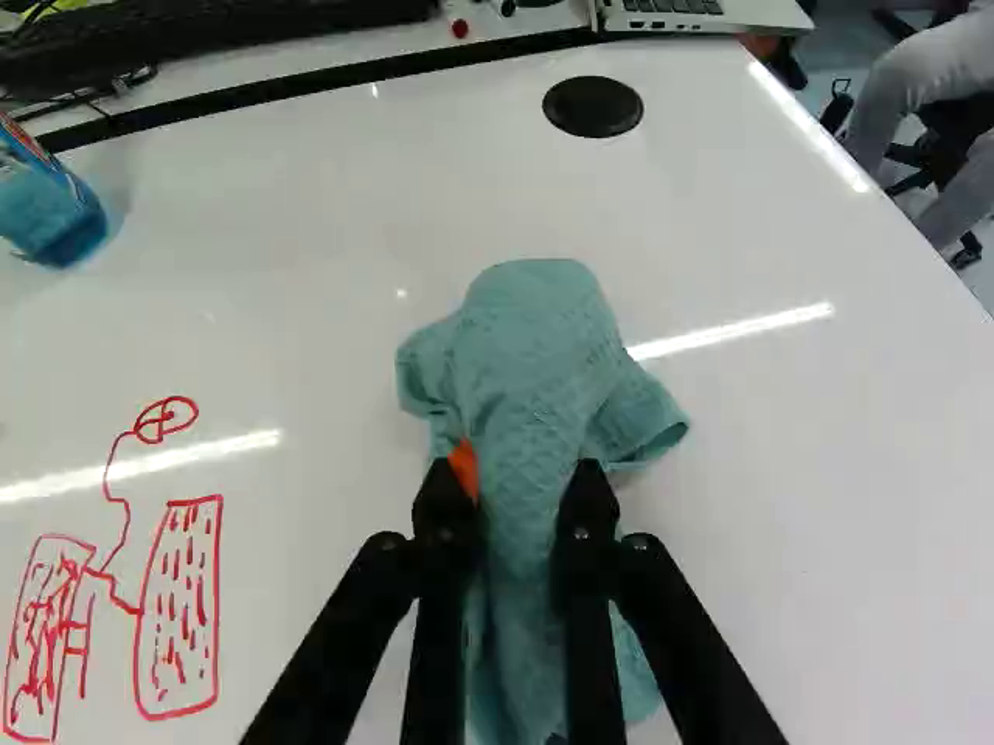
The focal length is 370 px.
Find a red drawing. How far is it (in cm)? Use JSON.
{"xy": [174, 651], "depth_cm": 17.2}
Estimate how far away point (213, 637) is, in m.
0.175
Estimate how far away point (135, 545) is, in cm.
19.1
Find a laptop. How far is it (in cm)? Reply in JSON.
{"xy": [688, 22], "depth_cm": 36.2}
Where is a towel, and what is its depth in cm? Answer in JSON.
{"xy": [525, 373], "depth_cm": 12.9}
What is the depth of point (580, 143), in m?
0.316
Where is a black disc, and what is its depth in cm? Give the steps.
Position in the image: (598, 107)
Opposite edges: (542, 107), (642, 107)
Apparent size = 642 − 542 = 100 px
True size ≈ 8.9 cm
Distance from the camera = focal length × true size / apparent size = 370 × 8.9 / 100 = 32.9 cm
